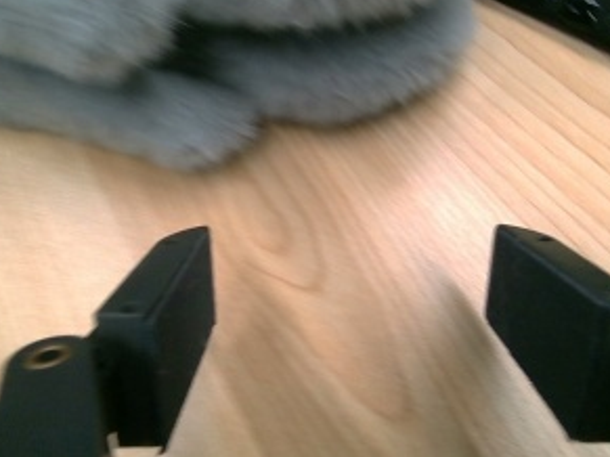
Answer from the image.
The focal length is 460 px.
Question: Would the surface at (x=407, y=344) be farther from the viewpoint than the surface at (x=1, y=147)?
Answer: No.

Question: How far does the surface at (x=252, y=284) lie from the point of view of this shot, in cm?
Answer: 11.8 centimeters.

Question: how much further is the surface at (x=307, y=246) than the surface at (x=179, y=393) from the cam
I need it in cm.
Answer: 4.9 centimeters.

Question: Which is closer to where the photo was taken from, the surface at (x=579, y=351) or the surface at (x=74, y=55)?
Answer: The surface at (x=579, y=351).

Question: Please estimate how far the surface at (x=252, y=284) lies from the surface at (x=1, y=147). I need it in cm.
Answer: 9.3 centimeters.

